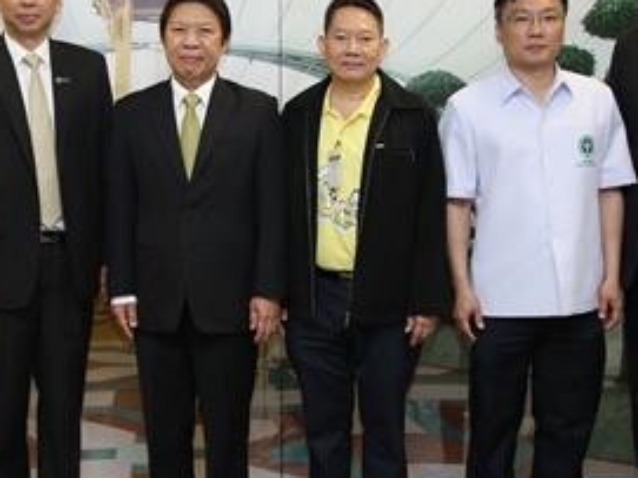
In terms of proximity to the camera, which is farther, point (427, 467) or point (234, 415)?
point (427, 467)

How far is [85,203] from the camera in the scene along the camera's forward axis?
275 cm

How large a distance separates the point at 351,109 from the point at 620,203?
0.80 metres

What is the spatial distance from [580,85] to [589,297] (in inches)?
23.0

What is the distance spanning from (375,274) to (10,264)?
0.99 meters

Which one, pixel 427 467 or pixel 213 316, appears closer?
pixel 213 316

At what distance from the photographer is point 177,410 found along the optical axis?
9.32 feet

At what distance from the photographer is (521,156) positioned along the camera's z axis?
2786mm

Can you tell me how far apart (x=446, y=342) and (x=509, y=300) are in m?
0.87

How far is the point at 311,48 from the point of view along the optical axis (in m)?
3.40

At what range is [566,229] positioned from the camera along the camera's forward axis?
2.80 metres

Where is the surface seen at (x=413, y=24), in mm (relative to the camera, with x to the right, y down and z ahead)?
(319, -736, 3462)

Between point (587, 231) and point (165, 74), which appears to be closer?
point (587, 231)

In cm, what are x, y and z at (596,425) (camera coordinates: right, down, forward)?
(98, 66, 379)

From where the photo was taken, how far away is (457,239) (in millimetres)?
2879

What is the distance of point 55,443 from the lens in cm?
288

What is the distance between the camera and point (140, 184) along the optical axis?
270 cm

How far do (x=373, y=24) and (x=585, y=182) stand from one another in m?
0.72

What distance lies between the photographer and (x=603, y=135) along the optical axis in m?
2.85

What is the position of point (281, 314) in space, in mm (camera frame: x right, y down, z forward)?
(-109, 211, 2833)

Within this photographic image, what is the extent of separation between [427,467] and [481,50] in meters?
1.48
